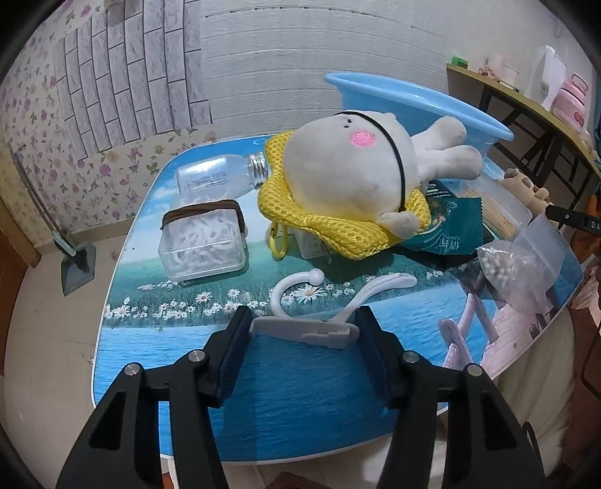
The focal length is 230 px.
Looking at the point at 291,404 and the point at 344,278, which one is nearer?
the point at 291,404

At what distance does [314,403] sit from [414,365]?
55 millimetres

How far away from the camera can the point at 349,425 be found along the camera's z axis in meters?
0.086

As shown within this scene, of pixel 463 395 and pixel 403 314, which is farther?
pixel 403 314

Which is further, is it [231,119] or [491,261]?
[231,119]

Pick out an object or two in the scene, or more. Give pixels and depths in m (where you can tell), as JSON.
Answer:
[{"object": "clear bottle", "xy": [217, 176]}, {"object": "white plush doll", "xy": [352, 169], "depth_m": 0.097}, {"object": "yellow mesh bag", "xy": [337, 225]}, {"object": "white plastic hanger", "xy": [311, 323]}]

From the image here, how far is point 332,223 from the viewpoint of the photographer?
0.352 feet

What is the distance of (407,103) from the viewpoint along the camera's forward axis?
14.6 centimetres

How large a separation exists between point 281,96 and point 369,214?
0.730 m

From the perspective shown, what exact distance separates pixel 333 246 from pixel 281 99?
0.735m

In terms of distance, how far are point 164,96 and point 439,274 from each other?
857 mm

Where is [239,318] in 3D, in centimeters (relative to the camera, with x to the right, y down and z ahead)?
(-2.9, 3.1, 10.0)

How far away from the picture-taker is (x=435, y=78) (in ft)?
1.925

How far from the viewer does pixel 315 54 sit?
1.739ft

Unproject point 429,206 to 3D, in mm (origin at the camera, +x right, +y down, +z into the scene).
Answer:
(93, -33, 148)

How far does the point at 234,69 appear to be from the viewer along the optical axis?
52.9 centimetres

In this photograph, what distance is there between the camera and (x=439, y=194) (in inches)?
6.69

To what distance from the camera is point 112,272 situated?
77.4 cm
